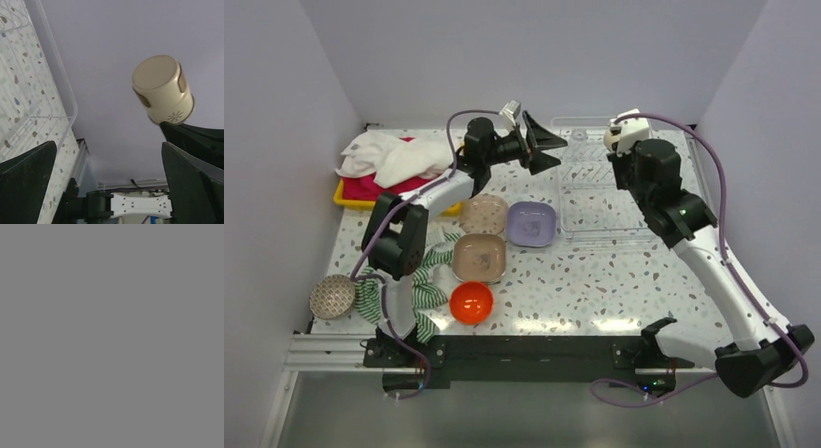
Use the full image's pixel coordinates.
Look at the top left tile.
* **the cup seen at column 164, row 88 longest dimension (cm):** 10.5
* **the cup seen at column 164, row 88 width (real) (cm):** 6.8
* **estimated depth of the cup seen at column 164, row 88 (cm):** 22.7
